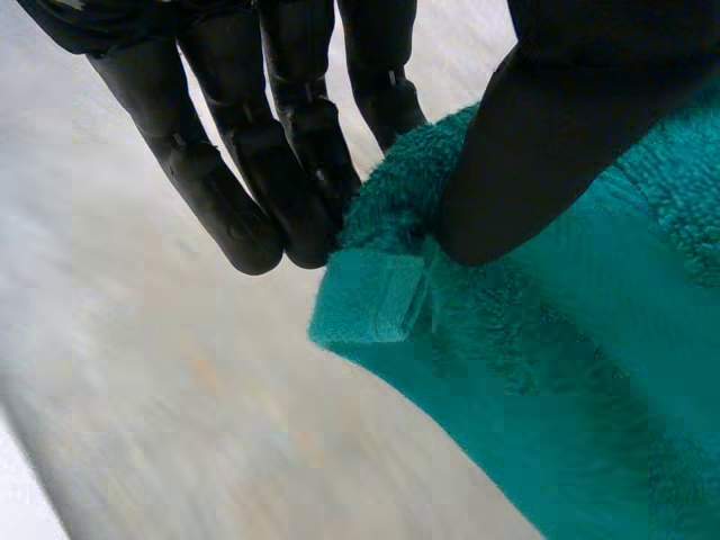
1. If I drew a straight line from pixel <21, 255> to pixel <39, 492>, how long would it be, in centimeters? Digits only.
30.8
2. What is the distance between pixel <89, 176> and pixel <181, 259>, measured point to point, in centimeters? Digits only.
20.0
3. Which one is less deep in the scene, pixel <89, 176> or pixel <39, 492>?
pixel <39, 492>
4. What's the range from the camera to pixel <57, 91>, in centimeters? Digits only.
68.8
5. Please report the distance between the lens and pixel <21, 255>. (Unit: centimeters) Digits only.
60.0
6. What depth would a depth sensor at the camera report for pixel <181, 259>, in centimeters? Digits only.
59.6
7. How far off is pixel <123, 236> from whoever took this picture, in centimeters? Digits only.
60.8
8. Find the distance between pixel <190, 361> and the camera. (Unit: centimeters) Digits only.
55.6
